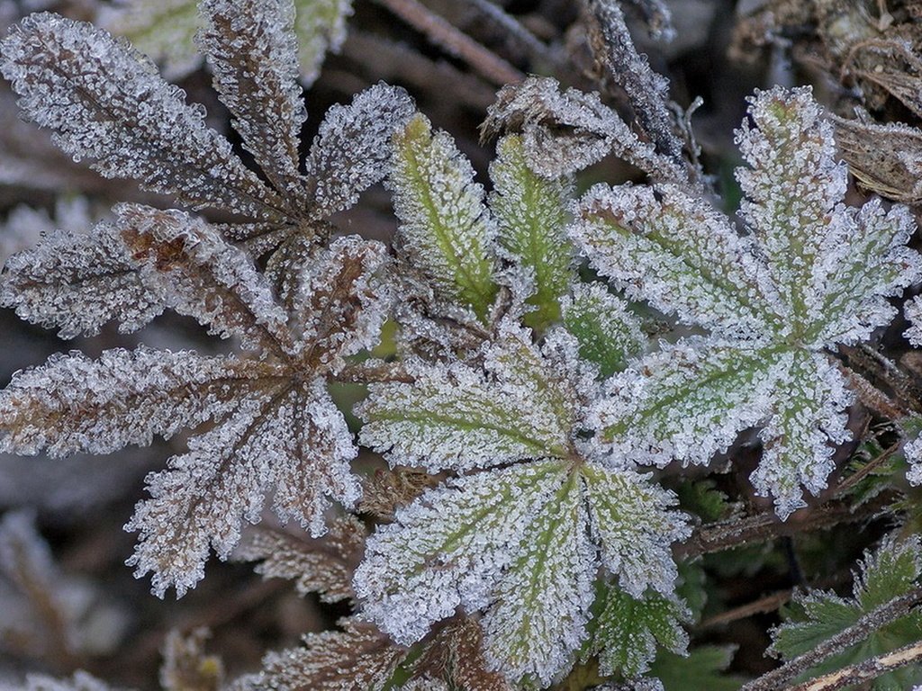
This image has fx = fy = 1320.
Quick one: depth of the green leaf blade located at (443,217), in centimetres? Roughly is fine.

Its depth is about 15 centimetres.

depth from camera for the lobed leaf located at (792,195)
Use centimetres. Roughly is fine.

Around 14 centimetres.

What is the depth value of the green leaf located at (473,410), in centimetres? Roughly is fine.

The green leaf located at (473,410) sits about 14 centimetres away.

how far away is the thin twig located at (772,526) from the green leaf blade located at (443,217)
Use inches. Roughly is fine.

I get 2 inches.

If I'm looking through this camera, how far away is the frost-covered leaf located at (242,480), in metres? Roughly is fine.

Its depth is about 0.14 metres.

